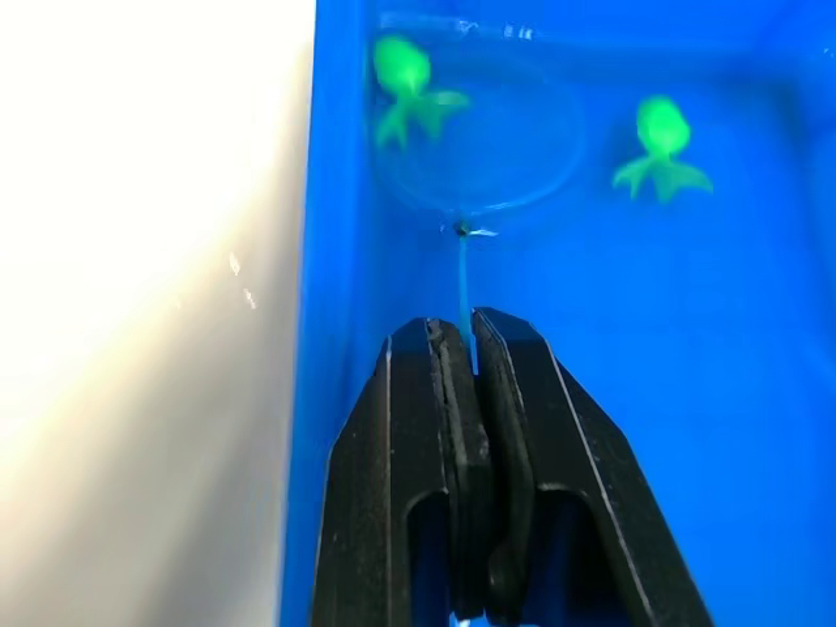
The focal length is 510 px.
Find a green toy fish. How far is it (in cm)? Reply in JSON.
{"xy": [662, 127], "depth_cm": 16.7}
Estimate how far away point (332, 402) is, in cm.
9.6
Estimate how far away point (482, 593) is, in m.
0.063
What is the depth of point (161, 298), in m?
0.172
